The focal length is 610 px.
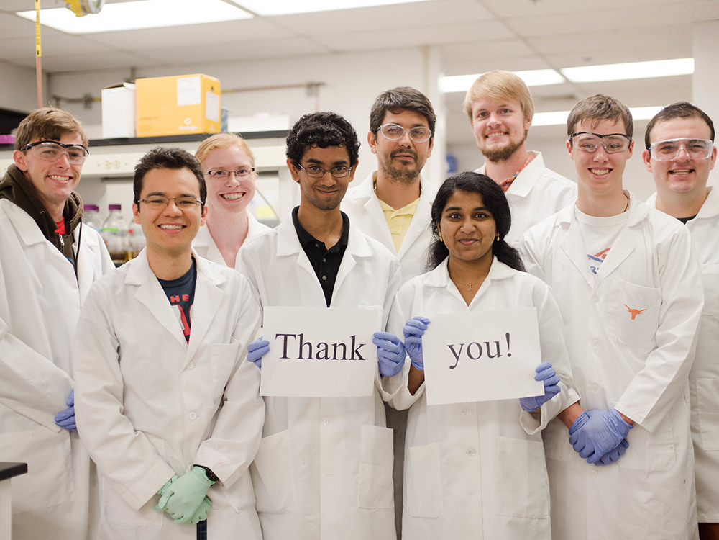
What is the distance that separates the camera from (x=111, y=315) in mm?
1674

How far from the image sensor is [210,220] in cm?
253

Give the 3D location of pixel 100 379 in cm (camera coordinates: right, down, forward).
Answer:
(-70, 29, 163)

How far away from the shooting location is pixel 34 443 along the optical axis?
183cm

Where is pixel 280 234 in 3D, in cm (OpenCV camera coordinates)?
(-25, -11, 190)

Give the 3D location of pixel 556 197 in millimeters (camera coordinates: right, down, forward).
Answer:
(798, -293, 2455)

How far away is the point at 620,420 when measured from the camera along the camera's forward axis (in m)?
1.77

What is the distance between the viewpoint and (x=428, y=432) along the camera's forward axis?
176 centimetres

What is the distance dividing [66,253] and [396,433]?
1286 mm

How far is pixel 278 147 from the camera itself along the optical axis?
3.42 m

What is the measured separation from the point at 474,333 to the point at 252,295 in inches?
26.6

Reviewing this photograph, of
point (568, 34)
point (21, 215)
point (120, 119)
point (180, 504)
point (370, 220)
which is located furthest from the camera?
point (568, 34)

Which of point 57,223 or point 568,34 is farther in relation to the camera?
point 568,34

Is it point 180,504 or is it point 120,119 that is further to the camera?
point 120,119

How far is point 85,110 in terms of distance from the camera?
586 centimetres

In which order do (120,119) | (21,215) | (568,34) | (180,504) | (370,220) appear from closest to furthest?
(180,504)
(21,215)
(370,220)
(120,119)
(568,34)

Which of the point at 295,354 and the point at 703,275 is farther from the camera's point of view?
the point at 703,275

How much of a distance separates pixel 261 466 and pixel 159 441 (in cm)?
30

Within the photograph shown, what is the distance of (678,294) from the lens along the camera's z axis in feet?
5.91

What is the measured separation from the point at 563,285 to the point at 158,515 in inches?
53.8

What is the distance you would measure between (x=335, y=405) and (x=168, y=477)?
19.4 inches

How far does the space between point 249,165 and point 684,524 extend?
1.99 meters

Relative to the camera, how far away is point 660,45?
16.6ft
